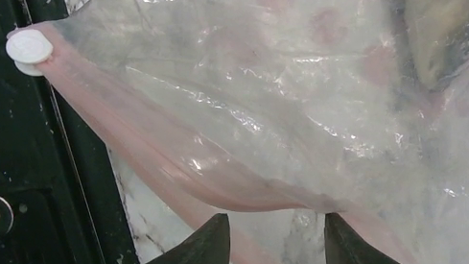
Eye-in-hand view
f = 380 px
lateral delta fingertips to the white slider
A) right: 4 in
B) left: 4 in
B) left: 4 in
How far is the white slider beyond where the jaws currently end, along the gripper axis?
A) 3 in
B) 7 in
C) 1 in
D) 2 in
D) 2 in
